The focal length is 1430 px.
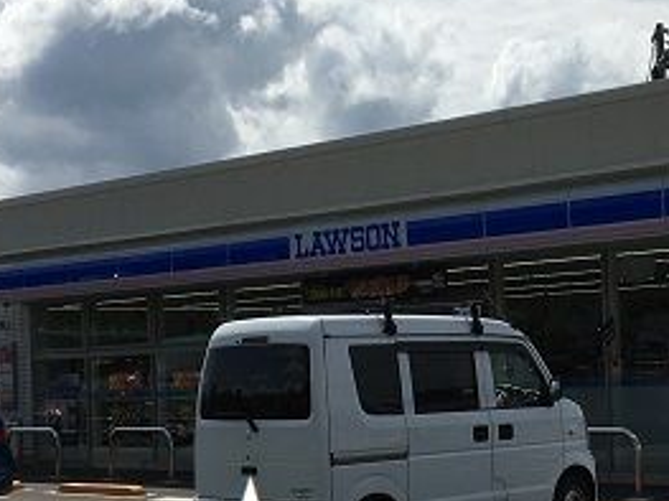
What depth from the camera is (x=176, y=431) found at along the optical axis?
2579cm

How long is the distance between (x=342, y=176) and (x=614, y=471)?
6.52 metres

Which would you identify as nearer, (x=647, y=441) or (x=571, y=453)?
(x=571, y=453)

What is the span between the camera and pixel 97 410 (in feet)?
91.5

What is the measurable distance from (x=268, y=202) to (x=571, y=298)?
6.02 metres

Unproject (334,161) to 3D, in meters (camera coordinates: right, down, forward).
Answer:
(0.01, -1.39, 22.65)

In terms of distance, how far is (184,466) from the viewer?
2485cm

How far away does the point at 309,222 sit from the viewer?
2286 centimetres

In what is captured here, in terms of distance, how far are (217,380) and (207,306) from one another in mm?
13847

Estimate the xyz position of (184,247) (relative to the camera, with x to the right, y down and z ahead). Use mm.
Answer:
(-2577, -30, 25268)

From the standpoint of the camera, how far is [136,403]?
27.0 m

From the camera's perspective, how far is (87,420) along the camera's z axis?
27997mm

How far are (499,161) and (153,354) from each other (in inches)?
366

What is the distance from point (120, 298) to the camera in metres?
27.6

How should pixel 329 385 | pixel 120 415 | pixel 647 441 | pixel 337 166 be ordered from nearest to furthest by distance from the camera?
1. pixel 329 385
2. pixel 647 441
3. pixel 337 166
4. pixel 120 415

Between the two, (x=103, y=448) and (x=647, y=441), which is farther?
(x=103, y=448)

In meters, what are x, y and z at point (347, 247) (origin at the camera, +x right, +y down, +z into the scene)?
(0.20, -0.04, 22.10)

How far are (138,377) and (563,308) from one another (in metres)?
9.88

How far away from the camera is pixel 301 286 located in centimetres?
2368

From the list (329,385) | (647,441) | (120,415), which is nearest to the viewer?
(329,385)

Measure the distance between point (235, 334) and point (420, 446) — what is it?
179cm

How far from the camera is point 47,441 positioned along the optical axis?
28572 millimetres

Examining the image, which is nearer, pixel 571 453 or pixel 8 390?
pixel 571 453
